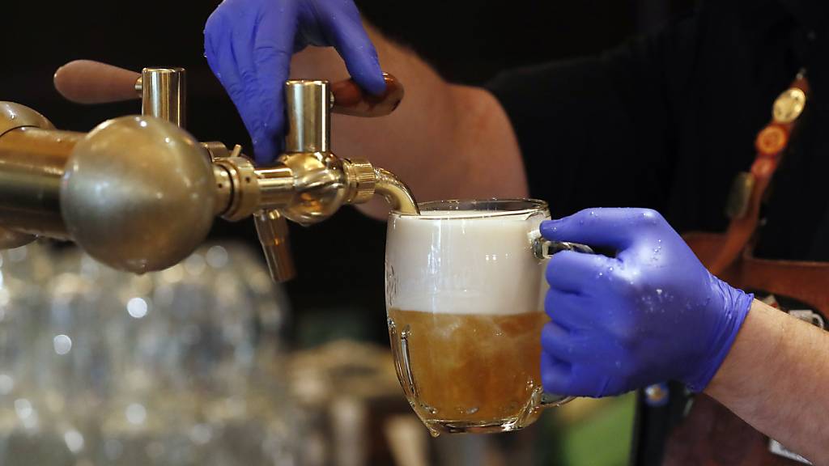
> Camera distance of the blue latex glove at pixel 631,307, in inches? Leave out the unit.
35.4
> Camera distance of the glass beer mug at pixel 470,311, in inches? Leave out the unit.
37.5
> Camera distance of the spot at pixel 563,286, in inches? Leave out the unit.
36.0
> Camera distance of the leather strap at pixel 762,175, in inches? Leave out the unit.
50.9
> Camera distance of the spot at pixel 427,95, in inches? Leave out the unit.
51.2
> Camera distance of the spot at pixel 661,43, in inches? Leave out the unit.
58.2
